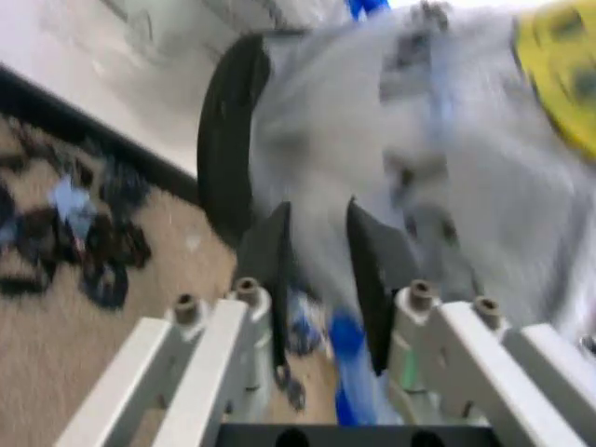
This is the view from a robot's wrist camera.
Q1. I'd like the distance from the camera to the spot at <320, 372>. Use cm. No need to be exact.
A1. I'd say 71 cm.

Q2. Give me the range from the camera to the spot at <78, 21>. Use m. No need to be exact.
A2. It's roughly 0.22 m from the lens.

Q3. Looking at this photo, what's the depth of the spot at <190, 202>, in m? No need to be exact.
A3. Close to 0.56 m.

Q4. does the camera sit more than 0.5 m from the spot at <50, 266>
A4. nope

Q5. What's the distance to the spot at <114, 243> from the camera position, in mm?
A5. Roughly 408 mm.

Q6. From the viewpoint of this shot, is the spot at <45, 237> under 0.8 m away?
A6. yep

